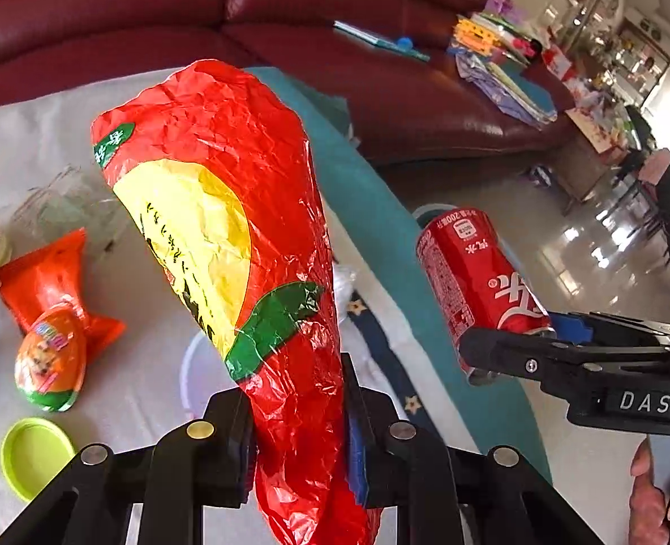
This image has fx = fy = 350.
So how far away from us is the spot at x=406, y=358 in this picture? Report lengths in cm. 26.4 centimetres
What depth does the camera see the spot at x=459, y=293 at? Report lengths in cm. 17.8 centimetres
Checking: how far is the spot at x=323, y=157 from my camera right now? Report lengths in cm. 36.8 centimetres
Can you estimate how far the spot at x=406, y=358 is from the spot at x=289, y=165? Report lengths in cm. 20.9 centimetres
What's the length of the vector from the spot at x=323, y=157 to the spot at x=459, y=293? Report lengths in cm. 24.7 centimetres
